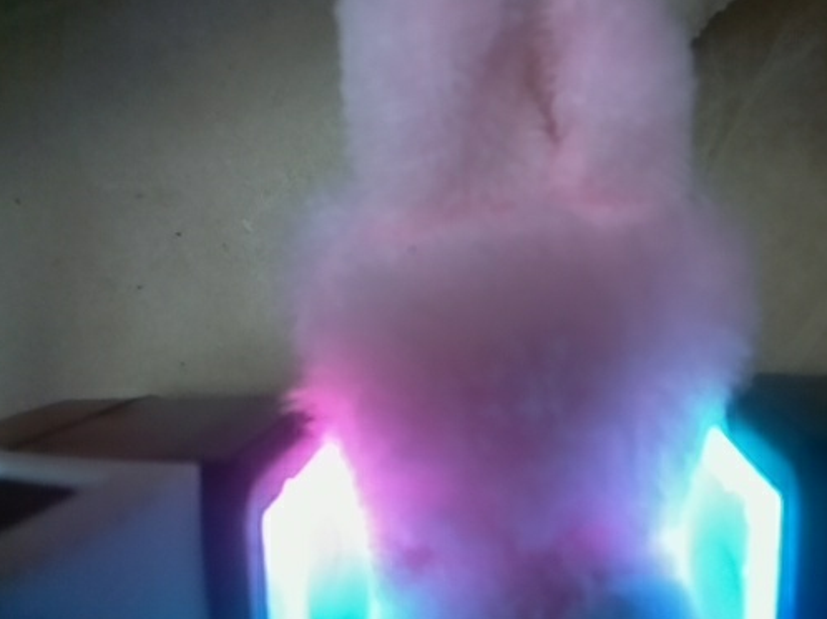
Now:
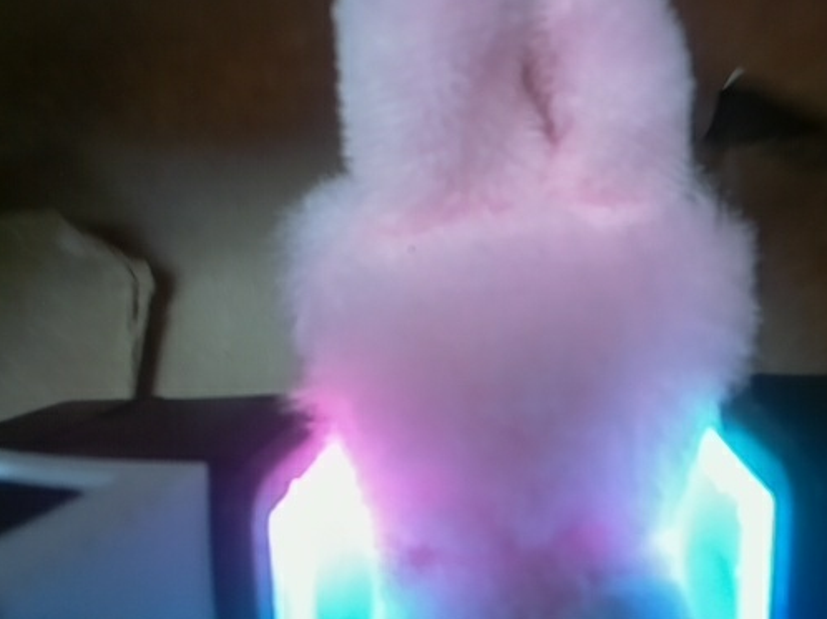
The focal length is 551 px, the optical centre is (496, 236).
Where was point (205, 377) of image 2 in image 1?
[17, 378]
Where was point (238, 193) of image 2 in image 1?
[48, 29]
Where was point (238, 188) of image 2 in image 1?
[48, 20]
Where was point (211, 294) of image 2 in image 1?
[13, 221]
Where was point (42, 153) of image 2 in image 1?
out of view
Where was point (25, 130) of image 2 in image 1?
out of view
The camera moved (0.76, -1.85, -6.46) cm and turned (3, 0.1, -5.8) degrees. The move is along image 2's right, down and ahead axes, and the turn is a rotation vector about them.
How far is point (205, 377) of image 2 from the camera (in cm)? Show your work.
In image 1: (17, 378)
Lens distortion: too large to triangulate
Depth by eye ≈ 12.6 cm
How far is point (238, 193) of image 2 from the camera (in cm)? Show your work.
In image 1: (48, 29)
Lens distortion: too large to triangulate
Depth by eye ≈ 13.1 cm
